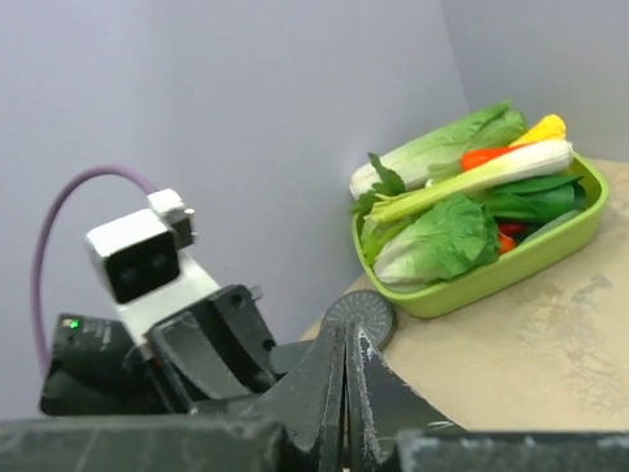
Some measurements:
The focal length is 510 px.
what is distance of the spot at pixel 426,307 to the camera -> 70.4 cm
The spot at pixel 340,121 or the spot at pixel 156,244: which one is nearer the camera? -> the spot at pixel 156,244
Tell me how far into the scene the spot at pixel 607,339 sits, measured from the camera. -> 58.8 cm
